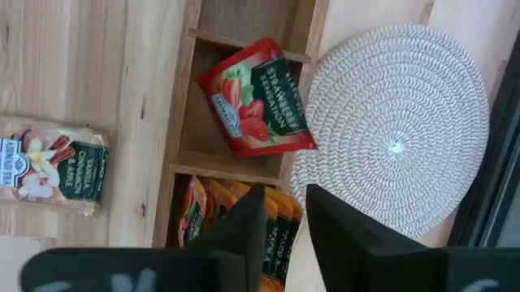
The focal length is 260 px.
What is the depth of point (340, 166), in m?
0.223
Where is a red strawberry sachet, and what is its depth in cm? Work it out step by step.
Position in the image: (260, 96)
Endpoints: (234, 54), (280, 153)
Apparent span = sqrt((280 - 234)^2 + (153 - 54)^2) = 109 px
Real span: about 6.5 cm
Distance = focal length * real span / apparent span = 260 * 6.5 / 109 = 15.5 cm
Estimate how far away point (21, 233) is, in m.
0.190
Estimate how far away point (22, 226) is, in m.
0.189
